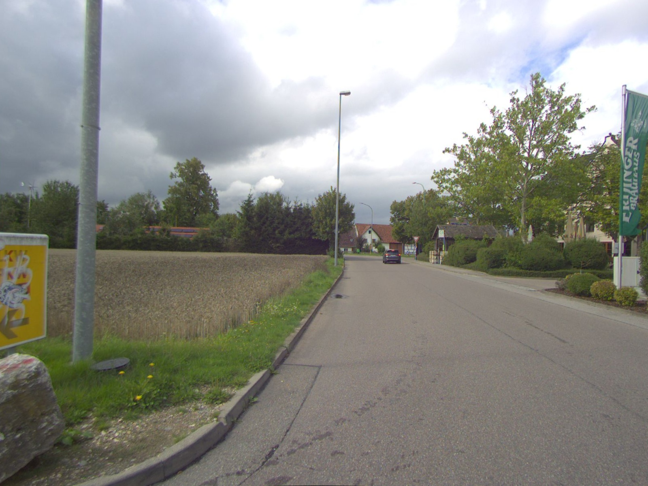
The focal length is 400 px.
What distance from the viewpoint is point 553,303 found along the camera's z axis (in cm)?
1158

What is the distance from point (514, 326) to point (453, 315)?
147 cm

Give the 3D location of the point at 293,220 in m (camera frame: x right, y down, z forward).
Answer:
(-4.52, -3.15, 58.20)

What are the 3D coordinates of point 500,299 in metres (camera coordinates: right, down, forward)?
(5.46, 1.68, 12.37)

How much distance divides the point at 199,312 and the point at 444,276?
17131 mm

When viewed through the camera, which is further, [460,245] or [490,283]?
[460,245]

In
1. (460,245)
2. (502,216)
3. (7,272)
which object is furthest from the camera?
(502,216)

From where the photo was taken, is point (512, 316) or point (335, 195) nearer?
point (512, 316)

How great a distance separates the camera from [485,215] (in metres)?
44.7

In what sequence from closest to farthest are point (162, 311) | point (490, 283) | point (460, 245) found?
point (162, 311) < point (490, 283) < point (460, 245)

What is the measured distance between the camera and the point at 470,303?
1133 cm

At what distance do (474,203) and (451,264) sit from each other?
1444 cm

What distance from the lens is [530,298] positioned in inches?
505

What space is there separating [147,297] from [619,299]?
40.6 ft

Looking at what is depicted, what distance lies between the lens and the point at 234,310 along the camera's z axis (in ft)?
28.9

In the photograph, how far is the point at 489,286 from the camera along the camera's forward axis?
16.9 metres

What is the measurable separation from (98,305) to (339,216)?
46.4m

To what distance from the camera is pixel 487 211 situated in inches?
1728

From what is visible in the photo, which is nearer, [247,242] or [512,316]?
[512,316]

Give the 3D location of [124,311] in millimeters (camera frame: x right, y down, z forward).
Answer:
(-3545, 1173, 7039)

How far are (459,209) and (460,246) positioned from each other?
25.4m

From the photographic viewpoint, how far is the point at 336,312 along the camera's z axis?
30.3ft

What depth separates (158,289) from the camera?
9.18m
